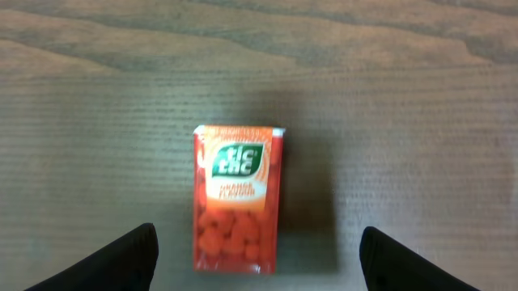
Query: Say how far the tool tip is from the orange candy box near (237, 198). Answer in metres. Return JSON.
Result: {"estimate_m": 0.021}
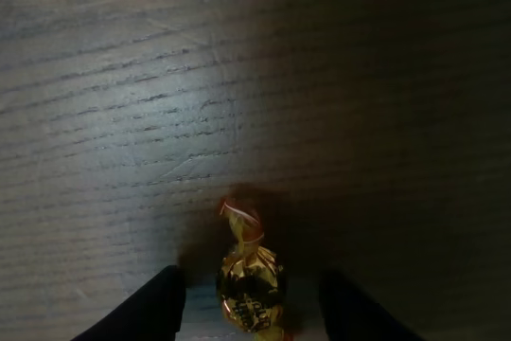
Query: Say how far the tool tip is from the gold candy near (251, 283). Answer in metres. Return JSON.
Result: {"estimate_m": 0.017}
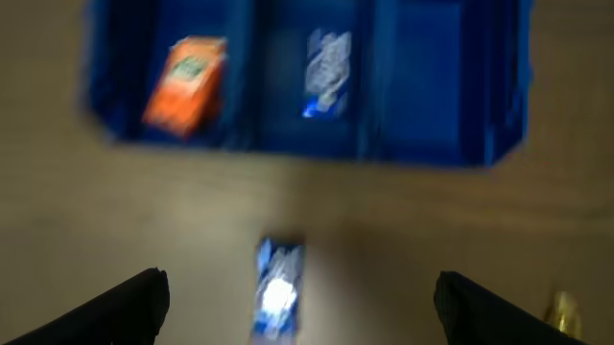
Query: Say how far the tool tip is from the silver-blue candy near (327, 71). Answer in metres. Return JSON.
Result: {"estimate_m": 0.206}
